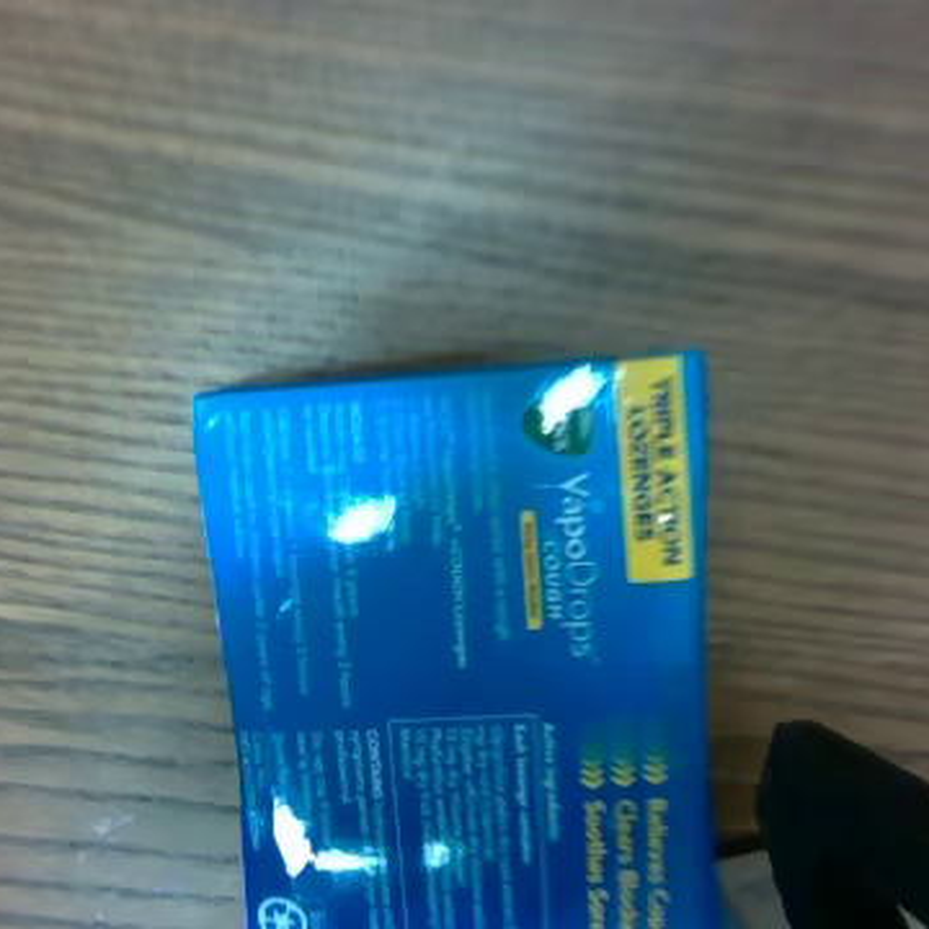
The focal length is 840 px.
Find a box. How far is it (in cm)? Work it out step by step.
Pixel: (452, 514)
Endpoints: (224, 650), (702, 640)
Apparent span = √((702 - 224)² + (650 - 640)²) = 478 px
Physical span ≈ 7.6 cm
Distance from the camera = focal length · physical span / apparent span = 840 · 7.6 / 478 = 13.4 cm
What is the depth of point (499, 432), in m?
0.13
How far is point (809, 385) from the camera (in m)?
0.15
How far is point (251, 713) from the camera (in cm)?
13.9
